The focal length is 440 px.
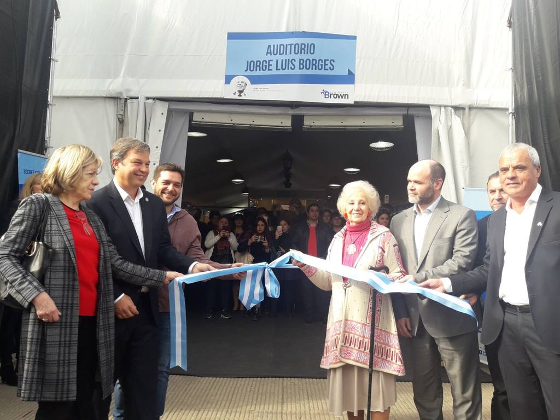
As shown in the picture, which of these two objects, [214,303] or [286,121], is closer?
[286,121]

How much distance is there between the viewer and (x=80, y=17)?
5.41 m

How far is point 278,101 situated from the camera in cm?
550

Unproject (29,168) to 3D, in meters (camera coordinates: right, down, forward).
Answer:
(-2.50, -0.41, 4.38)

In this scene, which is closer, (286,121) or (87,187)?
(87,187)

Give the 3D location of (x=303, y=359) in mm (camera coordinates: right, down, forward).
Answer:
(286, 1795, 5293)

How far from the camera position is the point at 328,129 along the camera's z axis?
5766 millimetres

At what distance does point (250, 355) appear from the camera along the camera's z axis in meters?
5.40

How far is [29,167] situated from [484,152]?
16.4 ft

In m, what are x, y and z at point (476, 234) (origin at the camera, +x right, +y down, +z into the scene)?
(1.32, 0.17, 2.95)

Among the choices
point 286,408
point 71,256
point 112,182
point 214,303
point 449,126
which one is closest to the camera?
point 71,256

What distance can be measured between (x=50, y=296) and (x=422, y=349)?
235 cm

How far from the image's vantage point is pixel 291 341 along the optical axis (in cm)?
607

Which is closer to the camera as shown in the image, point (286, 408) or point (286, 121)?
point (286, 408)

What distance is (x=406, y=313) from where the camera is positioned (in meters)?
3.11

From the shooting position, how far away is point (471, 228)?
2949 millimetres

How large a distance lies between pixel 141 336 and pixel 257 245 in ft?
17.1

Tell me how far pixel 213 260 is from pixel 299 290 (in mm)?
1664

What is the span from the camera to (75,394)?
2.08 meters

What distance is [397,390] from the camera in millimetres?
4340

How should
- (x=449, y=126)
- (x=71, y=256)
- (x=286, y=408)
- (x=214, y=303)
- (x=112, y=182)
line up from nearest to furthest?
(x=71, y=256)
(x=112, y=182)
(x=286, y=408)
(x=449, y=126)
(x=214, y=303)

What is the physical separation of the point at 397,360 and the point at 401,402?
1530mm

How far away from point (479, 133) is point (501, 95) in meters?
0.49
